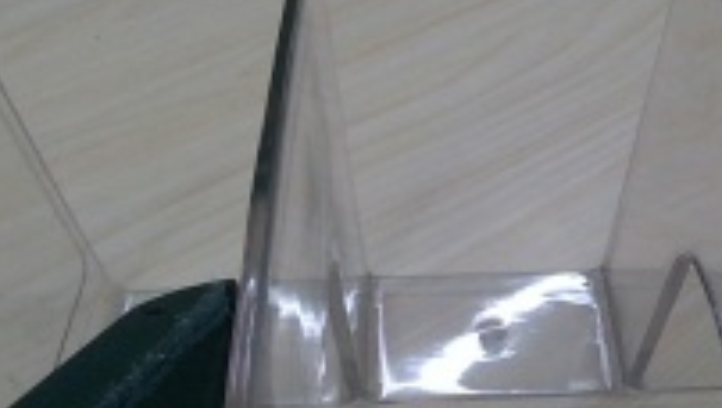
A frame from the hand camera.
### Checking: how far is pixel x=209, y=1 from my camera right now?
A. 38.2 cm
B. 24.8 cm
A

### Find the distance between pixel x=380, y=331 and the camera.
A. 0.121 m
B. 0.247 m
B

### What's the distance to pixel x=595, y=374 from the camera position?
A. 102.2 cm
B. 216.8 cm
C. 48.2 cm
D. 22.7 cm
D

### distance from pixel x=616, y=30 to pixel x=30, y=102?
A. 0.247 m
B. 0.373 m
A

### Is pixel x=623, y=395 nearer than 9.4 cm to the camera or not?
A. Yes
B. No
B

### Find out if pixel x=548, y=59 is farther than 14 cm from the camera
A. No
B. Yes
B

